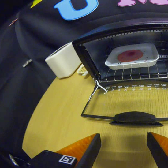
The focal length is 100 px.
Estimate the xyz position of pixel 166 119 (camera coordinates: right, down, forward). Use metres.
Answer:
(0.142, 0.073, 0.123)

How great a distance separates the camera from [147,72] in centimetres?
20.7

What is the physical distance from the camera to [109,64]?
0.853 ft

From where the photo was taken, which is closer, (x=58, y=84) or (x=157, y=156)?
(x=157, y=156)

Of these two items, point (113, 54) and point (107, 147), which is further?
point (113, 54)

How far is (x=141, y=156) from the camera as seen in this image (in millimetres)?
120

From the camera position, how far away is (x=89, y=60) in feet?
0.896

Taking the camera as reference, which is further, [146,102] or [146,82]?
[146,82]

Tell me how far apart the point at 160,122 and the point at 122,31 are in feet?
0.775

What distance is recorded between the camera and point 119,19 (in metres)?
0.496

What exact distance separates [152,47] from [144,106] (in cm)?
21.4

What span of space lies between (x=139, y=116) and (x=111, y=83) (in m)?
0.148

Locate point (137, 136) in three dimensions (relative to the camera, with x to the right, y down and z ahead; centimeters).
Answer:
(10.1, 12.4, 15.7)

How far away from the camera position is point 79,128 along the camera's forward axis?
0.256 metres

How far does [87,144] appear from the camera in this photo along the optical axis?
110 millimetres

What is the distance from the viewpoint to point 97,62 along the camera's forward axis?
29.8cm

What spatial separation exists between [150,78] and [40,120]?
18.34 inches
